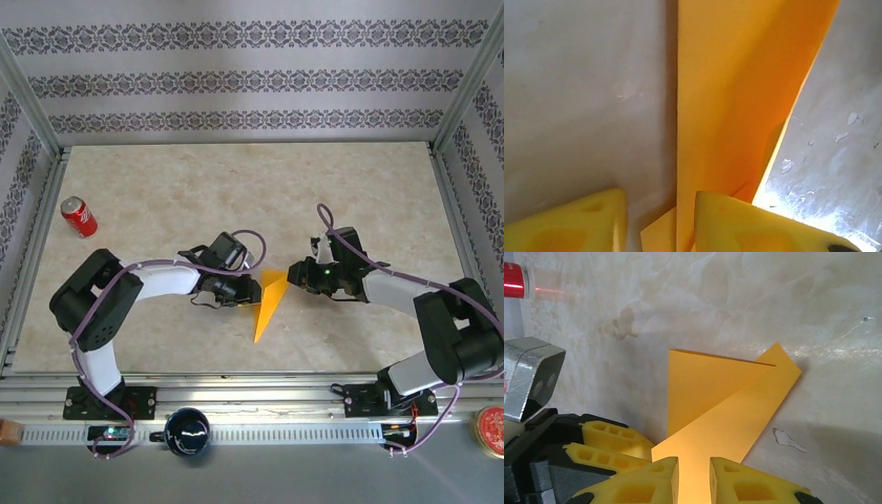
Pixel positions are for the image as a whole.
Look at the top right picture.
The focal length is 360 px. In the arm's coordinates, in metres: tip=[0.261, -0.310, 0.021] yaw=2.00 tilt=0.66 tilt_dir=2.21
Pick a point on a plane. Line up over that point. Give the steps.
Plane: pixel (754, 38)
Spot straight below the gripper: (646, 194)
Error right in the picture ≈ 0.036 m
Error up in the picture ≈ 0.040 m
Picture right, in the arm's axes = (cos(yaw), sin(yaw)) = (cos(2.00), sin(2.00)) = (-0.416, 0.909)
Picture up, in the arm's axes = (-sin(yaw), cos(yaw)) = (-0.909, -0.416)
Move = error right × picture right + error up × picture up = 0.036 × (-0.416, 0.909) + 0.040 × (-0.909, -0.416) = (-0.051, 0.016) m
New position = tip + move = (0.261, -0.310) + (-0.051, 0.016) = (0.210, -0.294) m
Distance to move = √((-0.051)² + 0.016²) = 0.053 m
Lined up before the move (within 0.02 m)? 0.053 ≥ 0.02, so no
